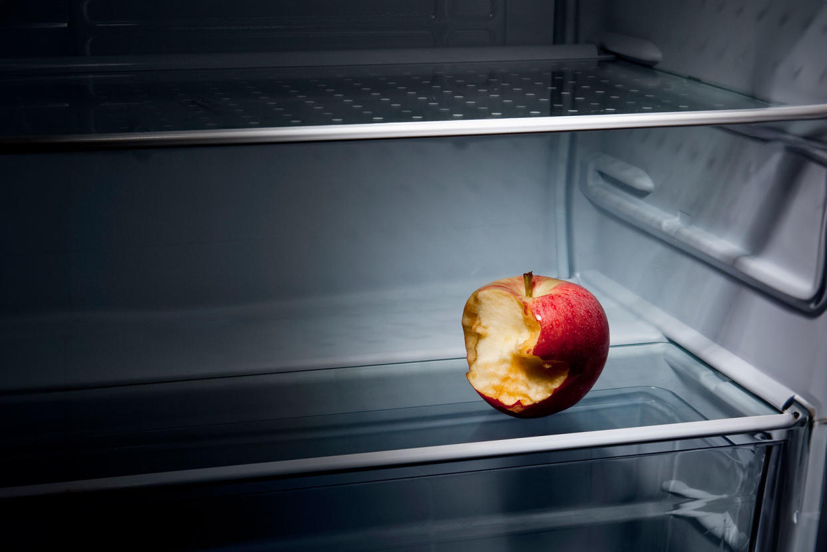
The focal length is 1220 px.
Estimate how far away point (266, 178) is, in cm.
74.5
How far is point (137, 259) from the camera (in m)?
0.731
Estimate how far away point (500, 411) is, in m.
0.648
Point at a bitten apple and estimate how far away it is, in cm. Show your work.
Pixel: (533, 343)
Edges: (465, 345), (608, 342)
Apparent span = sqrt((608 - 465)^2 + (345 - 342)^2) = 143 px
Actual span: about 7.5 cm
Distance = focal length * actual span / apparent span = 1220 * 7.5 / 143 = 64.0 cm
